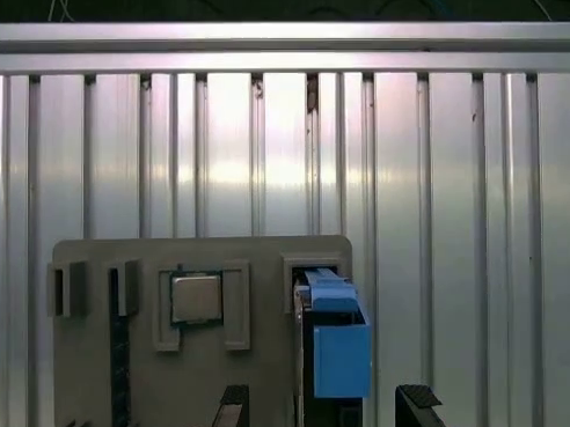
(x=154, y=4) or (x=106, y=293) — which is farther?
(x=154, y=4)

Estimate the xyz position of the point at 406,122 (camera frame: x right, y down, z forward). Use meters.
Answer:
(0.087, -0.066, 0.331)

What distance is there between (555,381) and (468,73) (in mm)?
231

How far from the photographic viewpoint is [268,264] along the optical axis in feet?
1.040

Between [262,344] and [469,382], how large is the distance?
0.494 feet

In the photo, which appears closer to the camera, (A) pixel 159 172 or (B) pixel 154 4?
(A) pixel 159 172

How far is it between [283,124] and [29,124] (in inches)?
7.22

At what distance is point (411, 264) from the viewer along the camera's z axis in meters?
0.325

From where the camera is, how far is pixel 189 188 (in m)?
0.329

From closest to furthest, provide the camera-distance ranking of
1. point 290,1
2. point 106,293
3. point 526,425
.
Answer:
point 106,293, point 526,425, point 290,1

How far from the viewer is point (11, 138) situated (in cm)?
33.2

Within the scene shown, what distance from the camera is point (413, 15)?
1.183m

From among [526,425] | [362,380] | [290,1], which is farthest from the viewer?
[290,1]

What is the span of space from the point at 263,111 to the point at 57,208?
6.40 inches

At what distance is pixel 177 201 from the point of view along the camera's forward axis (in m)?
0.329

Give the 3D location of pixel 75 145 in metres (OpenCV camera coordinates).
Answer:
(-0.149, -0.049, 0.331)

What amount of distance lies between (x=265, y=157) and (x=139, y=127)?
0.093 meters

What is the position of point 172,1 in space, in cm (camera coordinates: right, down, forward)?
(-28.7, -54.0, 118.4)

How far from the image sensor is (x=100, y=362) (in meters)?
0.314

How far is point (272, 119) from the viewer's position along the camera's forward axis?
0.331 metres

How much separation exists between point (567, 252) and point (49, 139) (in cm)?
38.1

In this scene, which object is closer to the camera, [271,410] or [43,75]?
[271,410]

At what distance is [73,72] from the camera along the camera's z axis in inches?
13.23
